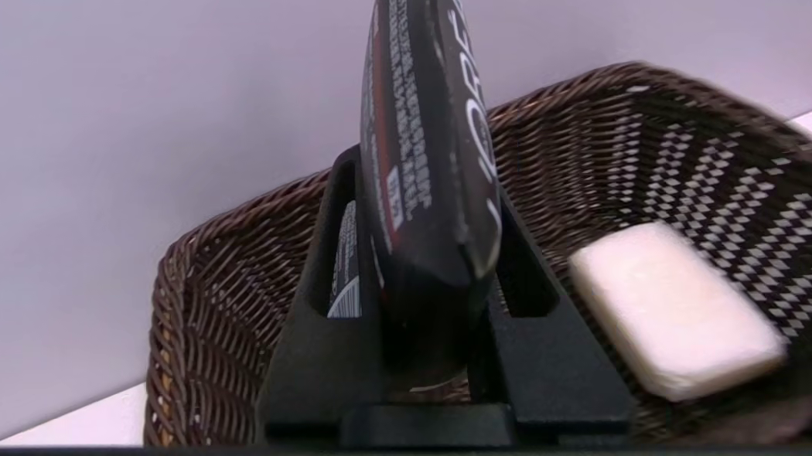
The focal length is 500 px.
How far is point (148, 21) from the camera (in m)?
0.21
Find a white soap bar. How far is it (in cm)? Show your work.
Position in the image: (673, 310)
Endpoints: (618, 352), (723, 274)
Span in the image = √((723 - 618)² + (352 - 274)²) = 131 px
True span ≈ 6.5 cm
Depth = focal length × true span / span in the image = 500 × 6.5 / 131 = 24.8 cm
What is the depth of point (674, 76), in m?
0.27
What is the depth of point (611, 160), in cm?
30.3
